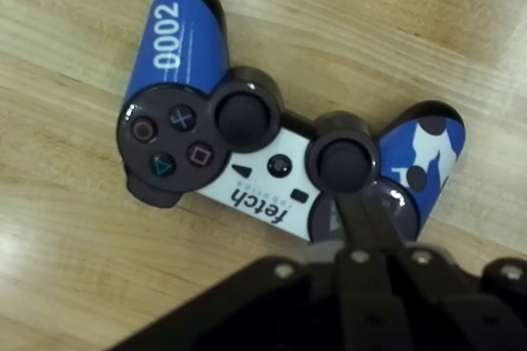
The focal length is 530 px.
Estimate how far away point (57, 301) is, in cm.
28.8
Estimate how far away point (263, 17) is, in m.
0.252
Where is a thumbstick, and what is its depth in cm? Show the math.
Location: (343, 166)
Opposite edges: (317, 166), (371, 166)
Size in the image = 371 - 317 = 54 px
True size ≈ 2.2 cm
Distance = focal length * true size / size in the image = 530 * 2.2 / 54 = 21.6 cm
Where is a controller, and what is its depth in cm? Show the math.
Location: (214, 142)
Opposite edges: (132, 74), (427, 217)
Size in the image = sqrt((427 - 132)^2 + (217 - 74)^2) = 328 px
True size ≈ 13.9 cm
Distance = focal length * true size / size in the image = 530 * 13.9 / 328 = 22.5 cm
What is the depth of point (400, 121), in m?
0.235
